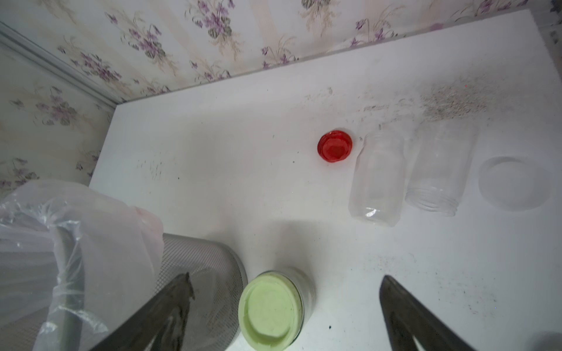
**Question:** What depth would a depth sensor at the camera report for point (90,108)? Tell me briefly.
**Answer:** 676mm or so.

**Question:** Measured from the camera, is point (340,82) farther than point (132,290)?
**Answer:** yes

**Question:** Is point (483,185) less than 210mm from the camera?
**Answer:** no

